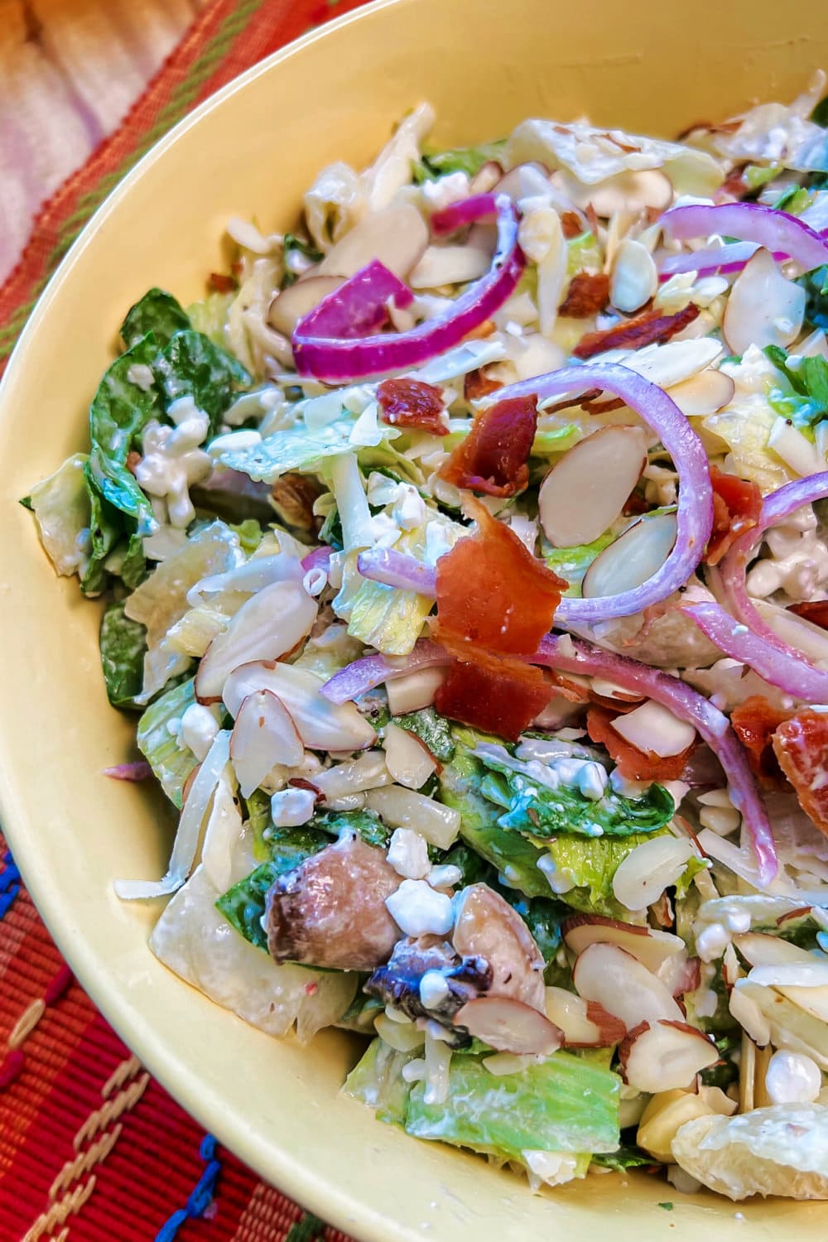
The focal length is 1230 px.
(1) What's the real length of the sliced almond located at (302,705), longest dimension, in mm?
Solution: 21
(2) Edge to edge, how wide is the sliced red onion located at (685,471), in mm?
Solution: 33
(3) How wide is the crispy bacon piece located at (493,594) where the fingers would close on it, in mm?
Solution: 17
